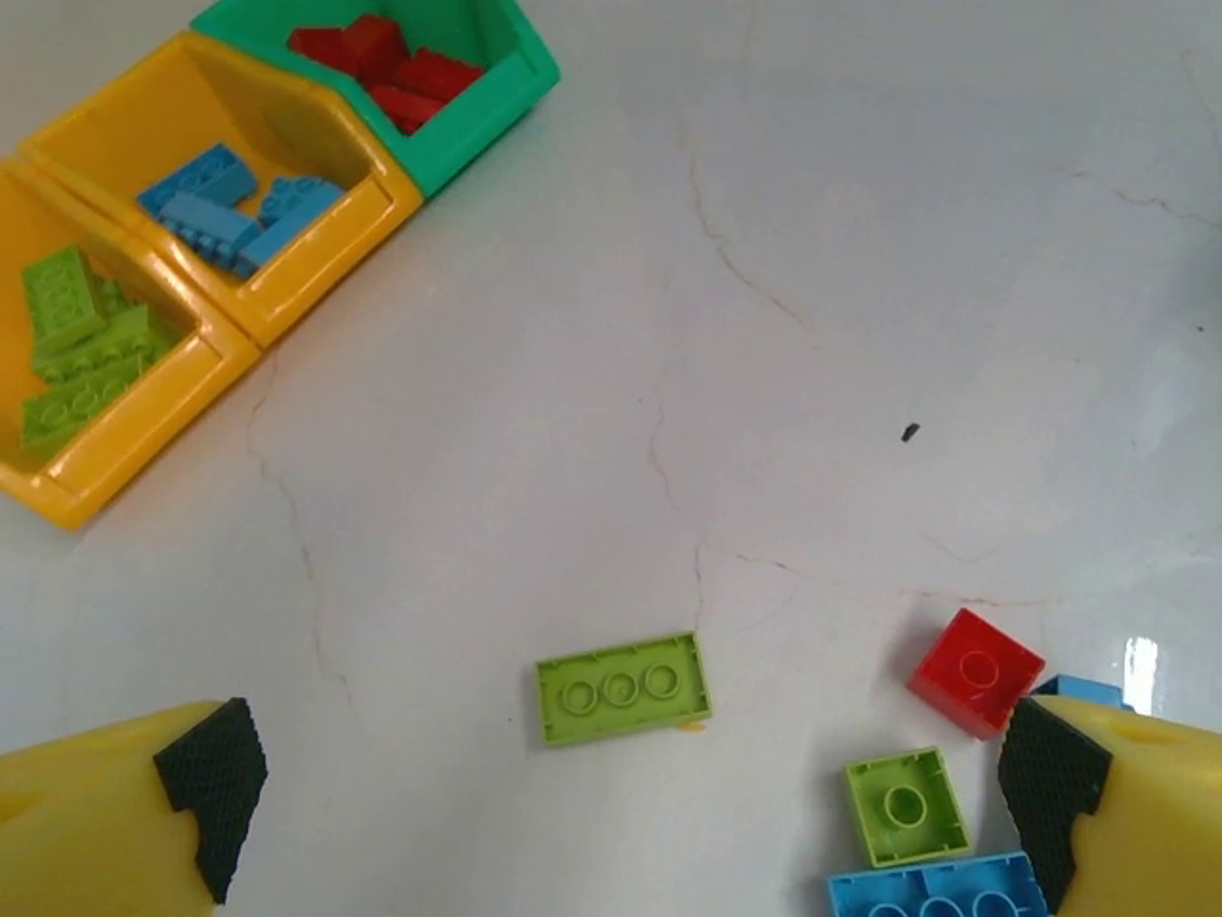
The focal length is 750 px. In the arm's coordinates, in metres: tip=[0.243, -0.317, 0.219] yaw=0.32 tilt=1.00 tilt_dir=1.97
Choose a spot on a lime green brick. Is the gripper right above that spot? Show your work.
Lime green brick: pixel (62, 285)
Spot straight below the gripper: (704, 851)
Gap right in the picture: about -0.313 m
Gap up in the picture: about 0.263 m
Picture right, in the arm's axes = (cos(yaw), sin(yaw)) = (cos(0.32), sin(0.32)) = (0.949, 0.315)
Picture up, in the arm's axes = (-sin(yaw), cos(yaw)) = (-0.315, 0.949)
Move = gap right * picture right + gap up * picture up = -0.313 * (0.949, 0.315) + 0.263 * (-0.315, 0.949) = (-0.380, 0.151) m
Target = tip + move = (0.243, -0.317) + (-0.380, 0.151) = (-0.137, -0.166) m
Length of the move = sqrt((-0.380)^2 + 0.151^2) = 0.409 m
Lined up (within 0.02 m)? 0.409 >= 0.02, so no
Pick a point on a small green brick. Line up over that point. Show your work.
Small green brick: pixel (902, 793)
Spot straight below the gripper: (704, 851)
Gap right in the picture: about 0.067 m
Gap up in the picture: about 0.015 m
Picture right, in the arm's axes = (cos(yaw), sin(yaw)) = (cos(0.32), sin(0.32)) = (0.949, 0.315)
Picture up, in the arm's axes = (-sin(yaw), cos(yaw)) = (-0.315, 0.949)
Move = gap right * picture right + gap up * picture up = 0.067 * (0.949, 0.315) + 0.015 * (-0.315, 0.949) = (0.059, 0.035) m
Target = tip + move = (0.243, -0.317) + (0.059, 0.035) = (0.302, -0.282) m
Length of the move = sqrt(0.059^2 + 0.035^2) = 0.069 m
Lined up before moving (within 0.02 m)? 0.069 >= 0.02, so no
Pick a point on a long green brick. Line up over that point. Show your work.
Long green brick: pixel (138, 333)
Spot straight below the gripper: (704, 851)
Gap right in the picture: about -0.270 m
Gap up in the picture: about 0.236 m
Picture right, in the arm's axes = (cos(yaw), sin(yaw)) = (cos(0.32), sin(0.32)) = (0.949, 0.315)
Picture up, in the arm's axes = (-sin(yaw), cos(yaw)) = (-0.315, 0.949)
Move = gap right * picture right + gap up * picture up = -0.270 * (0.949, 0.315) + 0.236 * (-0.315, 0.949) = (-0.331, 0.139) m
Target = tip + move = (0.243, -0.317) + (-0.331, 0.139) = (-0.088, -0.178) m
Length of the move = sqrt((-0.331)^2 + 0.139^2) = 0.359 m
Lined up before moving (within 0.02 m)? 0.359 >= 0.02, so no
